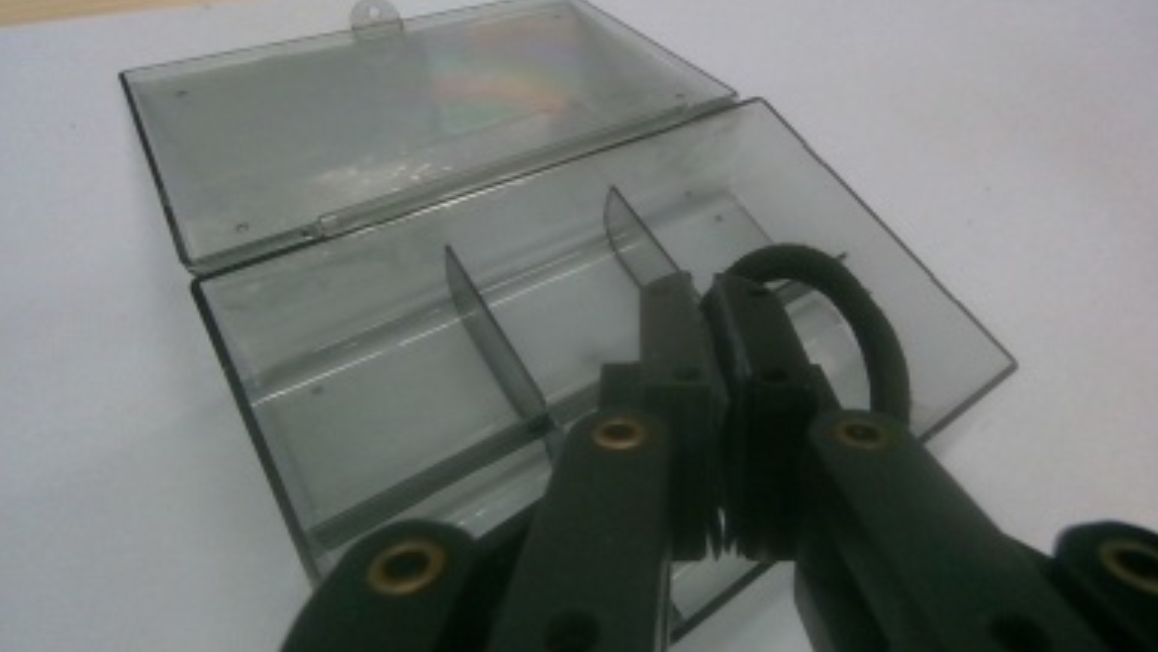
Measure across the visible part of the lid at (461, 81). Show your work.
Physical size ~ 19.8 cm
Edges: (157, 175), (632, 30)
Apparent size = sqrt((632 - 157)**2 + (175 - 30)**2) = 497 px
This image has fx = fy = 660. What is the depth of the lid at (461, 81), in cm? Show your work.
Depth = focal length * physical size / apparent size = 660 * 19.8 / 497 = 26.3 cm
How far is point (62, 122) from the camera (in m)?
0.215
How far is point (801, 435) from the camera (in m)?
0.080
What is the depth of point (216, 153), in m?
0.220
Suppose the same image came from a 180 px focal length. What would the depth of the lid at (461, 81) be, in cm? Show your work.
Depth = focal length * physical size / apparent size = 180 * 19.8 / 497 = 7.2 cm
